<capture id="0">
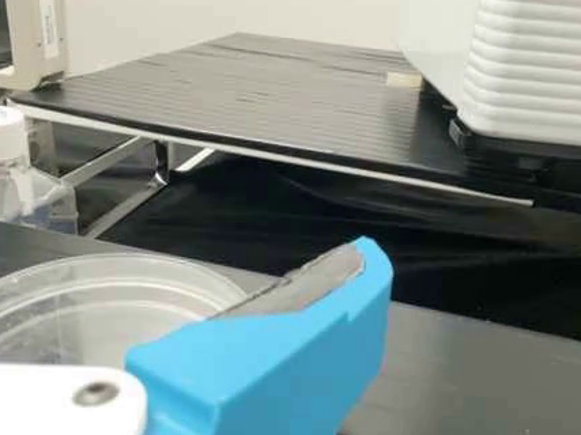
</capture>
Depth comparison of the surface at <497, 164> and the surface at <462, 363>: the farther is the surface at <497, 164>.
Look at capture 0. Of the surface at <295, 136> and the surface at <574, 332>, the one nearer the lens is the surface at <295, 136>.
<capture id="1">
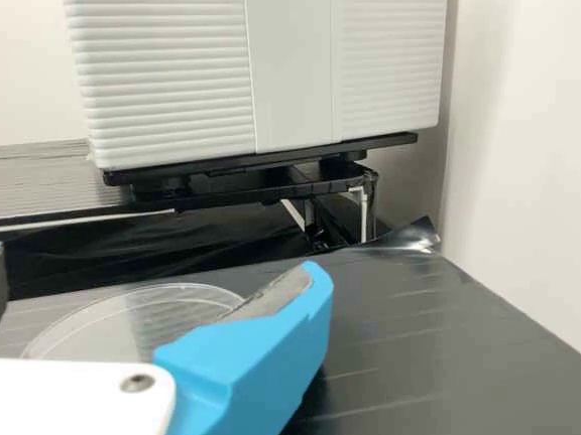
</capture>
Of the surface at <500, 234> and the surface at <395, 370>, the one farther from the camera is the surface at <500, 234>.
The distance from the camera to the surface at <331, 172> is 19 inches.
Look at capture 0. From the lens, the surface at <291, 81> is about 25 inches away.
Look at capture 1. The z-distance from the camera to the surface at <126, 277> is 26 inches.
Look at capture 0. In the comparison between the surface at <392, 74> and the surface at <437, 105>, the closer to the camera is the surface at <437, 105>.
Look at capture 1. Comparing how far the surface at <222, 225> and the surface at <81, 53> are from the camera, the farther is the surface at <222, 225>.
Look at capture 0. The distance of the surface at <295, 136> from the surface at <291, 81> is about 8 inches.
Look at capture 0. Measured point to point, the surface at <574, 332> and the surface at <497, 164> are 8 inches apart.
